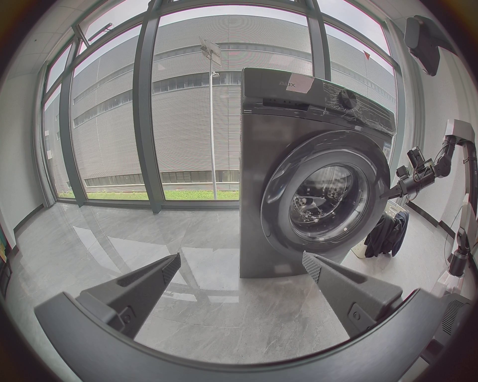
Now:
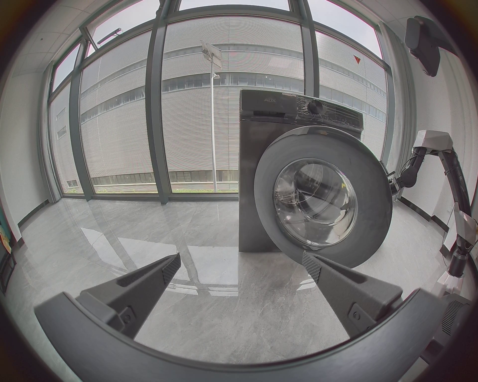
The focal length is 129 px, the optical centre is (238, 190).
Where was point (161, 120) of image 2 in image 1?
[152, 121]
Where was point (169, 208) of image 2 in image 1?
[162, 218]
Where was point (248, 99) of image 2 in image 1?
[255, 83]
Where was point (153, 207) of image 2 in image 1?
[145, 216]
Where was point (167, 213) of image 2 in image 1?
[160, 223]
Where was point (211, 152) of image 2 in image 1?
[210, 153]
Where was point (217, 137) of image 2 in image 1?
[217, 137]
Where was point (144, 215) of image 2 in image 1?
[135, 227]
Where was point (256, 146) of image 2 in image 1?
[266, 152]
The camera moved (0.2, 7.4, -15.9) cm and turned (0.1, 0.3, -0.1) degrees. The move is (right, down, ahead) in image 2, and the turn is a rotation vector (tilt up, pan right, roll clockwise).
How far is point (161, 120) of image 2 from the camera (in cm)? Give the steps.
Same point in image 1: (152, 121)
Lens distortion: too large to triangulate
Depth ≈ 106.9 cm
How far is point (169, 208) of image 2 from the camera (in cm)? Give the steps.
Same point in image 1: (162, 218)
Lens distortion: too large to triangulate
Depth ≈ 120.6 cm
